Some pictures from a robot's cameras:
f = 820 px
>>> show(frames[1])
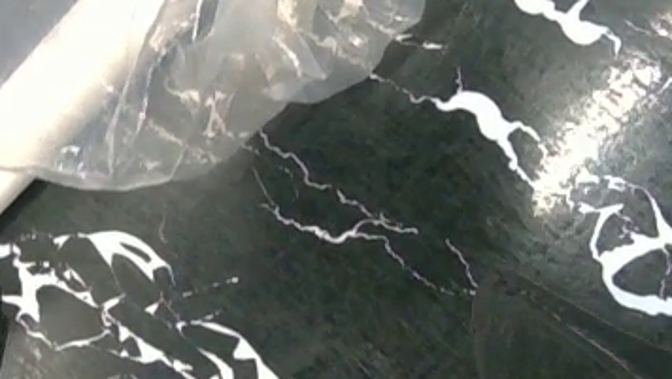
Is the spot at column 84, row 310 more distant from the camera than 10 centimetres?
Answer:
Yes
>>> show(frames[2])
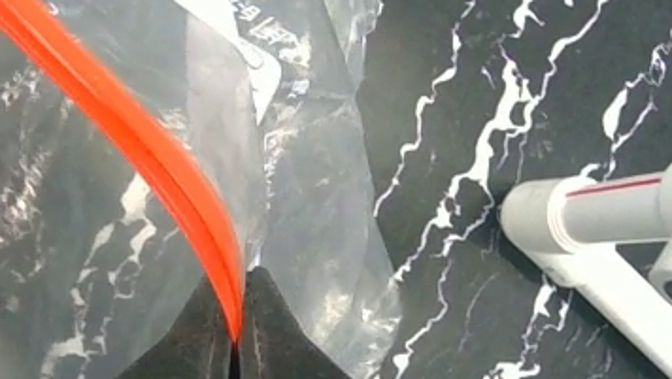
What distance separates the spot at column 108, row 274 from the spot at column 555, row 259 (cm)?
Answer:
Best guess: 19.6 centimetres.
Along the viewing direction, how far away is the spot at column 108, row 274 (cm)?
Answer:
Depth: 33.9 centimetres.
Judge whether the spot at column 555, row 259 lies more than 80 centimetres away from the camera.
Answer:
No
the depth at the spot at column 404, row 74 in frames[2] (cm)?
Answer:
39.1 centimetres, roughly.
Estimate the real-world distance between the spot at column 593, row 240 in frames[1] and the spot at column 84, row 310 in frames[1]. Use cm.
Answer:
About 15.8 centimetres, straight-line.
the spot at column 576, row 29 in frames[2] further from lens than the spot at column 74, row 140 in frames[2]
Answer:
Yes
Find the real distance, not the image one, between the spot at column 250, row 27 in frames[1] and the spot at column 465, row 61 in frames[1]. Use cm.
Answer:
Approximately 6.1 centimetres.
